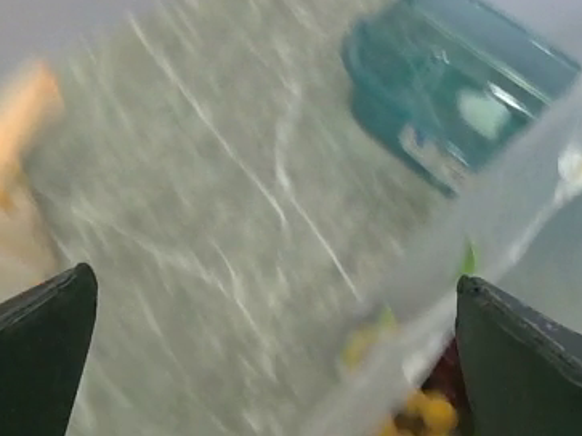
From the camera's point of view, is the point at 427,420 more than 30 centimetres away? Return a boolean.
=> True
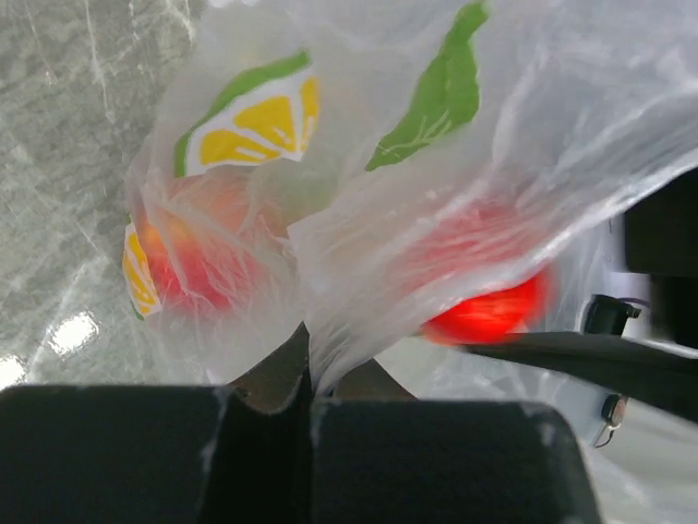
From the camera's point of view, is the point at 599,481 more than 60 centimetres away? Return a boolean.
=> True
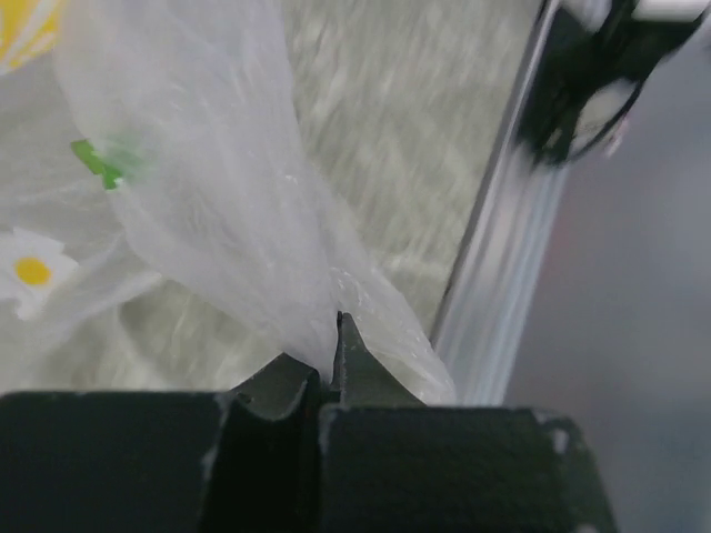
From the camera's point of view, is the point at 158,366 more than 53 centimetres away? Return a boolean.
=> False
